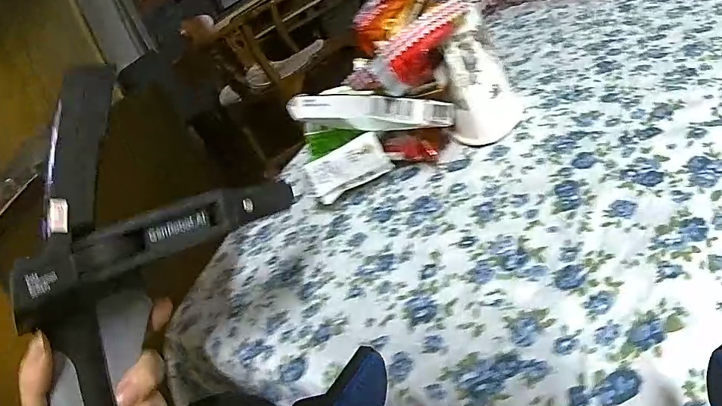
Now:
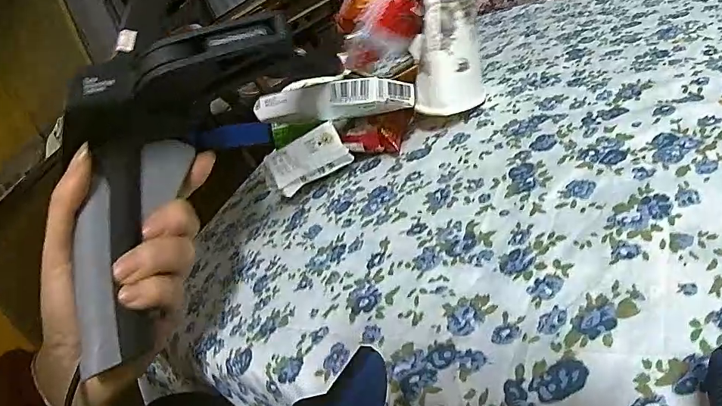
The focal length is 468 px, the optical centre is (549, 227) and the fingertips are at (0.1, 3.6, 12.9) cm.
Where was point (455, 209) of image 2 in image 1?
[503, 224]
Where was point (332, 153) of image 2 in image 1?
[373, 162]
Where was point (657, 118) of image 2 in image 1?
[690, 141]
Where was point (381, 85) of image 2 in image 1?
[424, 108]
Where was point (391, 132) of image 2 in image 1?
[429, 143]
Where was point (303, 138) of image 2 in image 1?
[345, 149]
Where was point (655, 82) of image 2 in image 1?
[685, 102]
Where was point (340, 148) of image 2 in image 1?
[380, 158]
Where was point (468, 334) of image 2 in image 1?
[530, 345]
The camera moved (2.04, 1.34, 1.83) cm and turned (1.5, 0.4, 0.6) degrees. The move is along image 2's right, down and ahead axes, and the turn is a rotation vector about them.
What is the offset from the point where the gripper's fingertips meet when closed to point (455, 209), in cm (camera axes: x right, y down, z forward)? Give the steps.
In image 1: (503, 224)
Lens distortion: small
Without the rotation = (503, 224) rotated by (-1.5, -0.4, -0.6) degrees = (500, 237)
Parallax in x = 500 - 455 = 45 px
Pixels from centre = 500 - 549 = -49 px
Depth = (focal length × move right - pixels from centre × move ahead) / parallax = (468 × 2.04 - (-49) × 1.83) / 45 = (954.72 - (-89.67)) / 45 = 1044.39 / 45 = 23.2 cm
Right of the camera = (x - centre x) × depth / focal length = (455 - 549) × 23.2 / 468 = -4.7 cm
Down from the camera = (y - centre y) × depth / focal length = (209 - 227) × 23.2 / 468 = -0.9 cm
From the fingertips = (right, down, depth) - fingertips = (-4.7, -0.9, 23.2) - (0.1, 3.6, 12.9) = (-4.8, -4.5, 10.3) cm
Between the fingers? no
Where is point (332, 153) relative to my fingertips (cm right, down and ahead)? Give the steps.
In image 1: (373, 162)
Lens distortion: too large to triangulate
Depth by eye ≈ 27.5 cm
Right of the camera ≈ -13.9 cm
Down from the camera ≈ -4.8 cm
From the fingertips = (right, down, depth) - fingertips = (-13.9, -4.8, 27.5) - (0.1, 3.6, 12.9) = (-14.0, -8.4, 14.6) cm
Between the fingers? no
